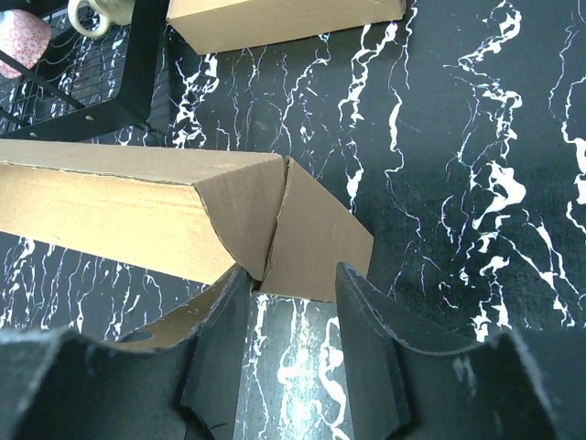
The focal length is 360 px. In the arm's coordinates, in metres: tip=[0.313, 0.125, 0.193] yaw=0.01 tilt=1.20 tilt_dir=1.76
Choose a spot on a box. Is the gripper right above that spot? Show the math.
Box: pixel (214, 27)
Spot straight below the gripper: (380, 302)
Offset right in the image ≈ -0.155 m
Offset up in the image ≈ 0.310 m
Image right, in the arm's axes = (cos(yaw), sin(yaw)) = (cos(0.01), sin(0.01)) = (1.000, 0.010)
Image up, in the arm's axes = (-sin(yaw), cos(yaw)) = (-0.010, 1.000)
Move = offset right × image right + offset up × image up = -0.155 × (1.000, 0.010) + 0.310 × (-0.010, 1.000) = (-0.158, 0.308) m
New position = tip + move = (0.313, 0.125) + (-0.158, 0.308) = (0.155, 0.433) m
Distance to move = √((-0.158)² + 0.308²) = 0.346 m
Lined up (within 0.02 m)? 0.346 ≥ 0.02, so no
